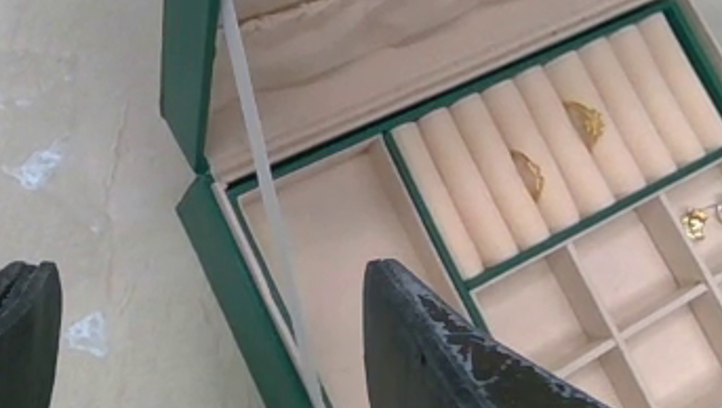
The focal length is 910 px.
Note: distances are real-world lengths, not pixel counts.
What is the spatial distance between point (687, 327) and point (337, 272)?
146 mm

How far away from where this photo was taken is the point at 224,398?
0.359 m

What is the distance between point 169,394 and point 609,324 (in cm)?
17.0

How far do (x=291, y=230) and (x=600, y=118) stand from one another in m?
0.135

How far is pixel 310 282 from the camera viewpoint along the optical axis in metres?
0.337

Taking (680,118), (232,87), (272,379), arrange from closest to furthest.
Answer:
1. (232,87)
2. (272,379)
3. (680,118)

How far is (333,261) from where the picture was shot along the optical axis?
0.342m

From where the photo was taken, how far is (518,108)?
363mm

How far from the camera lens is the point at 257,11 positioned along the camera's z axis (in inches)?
10.84

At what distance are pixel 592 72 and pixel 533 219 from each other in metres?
0.071

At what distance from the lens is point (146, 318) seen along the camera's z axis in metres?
0.355

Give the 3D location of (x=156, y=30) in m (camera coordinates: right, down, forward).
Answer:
(-0.089, -0.075, 0.380)

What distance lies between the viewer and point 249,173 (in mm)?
316

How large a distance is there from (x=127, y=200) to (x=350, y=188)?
0.301 feet

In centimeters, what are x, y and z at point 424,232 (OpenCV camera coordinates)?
(2.2, 1.0, 33.9)

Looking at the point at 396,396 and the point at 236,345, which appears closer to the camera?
the point at 396,396

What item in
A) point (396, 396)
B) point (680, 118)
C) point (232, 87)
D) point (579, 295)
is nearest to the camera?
point (396, 396)

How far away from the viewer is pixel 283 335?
0.311m

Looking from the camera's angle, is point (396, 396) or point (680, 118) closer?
point (396, 396)

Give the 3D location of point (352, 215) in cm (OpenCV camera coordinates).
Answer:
(-0.4, 0.4, 34.7)

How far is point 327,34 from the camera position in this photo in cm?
30.2

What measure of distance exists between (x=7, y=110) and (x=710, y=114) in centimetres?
29.0

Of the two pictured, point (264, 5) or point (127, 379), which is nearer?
point (264, 5)
